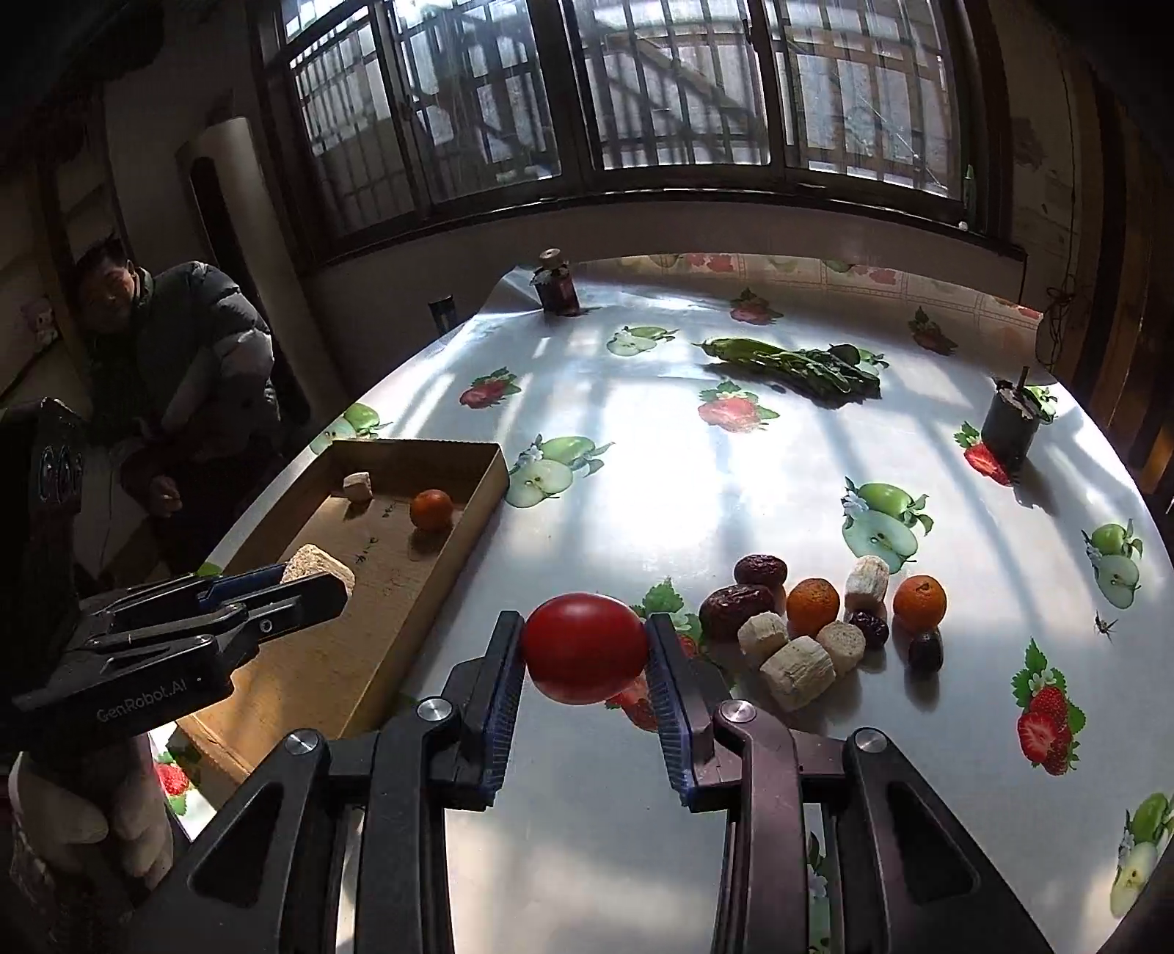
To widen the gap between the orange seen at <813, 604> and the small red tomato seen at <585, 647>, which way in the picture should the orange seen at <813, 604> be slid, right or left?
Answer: Right
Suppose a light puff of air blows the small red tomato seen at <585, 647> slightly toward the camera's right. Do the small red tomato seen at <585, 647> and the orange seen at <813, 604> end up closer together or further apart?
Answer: Closer together
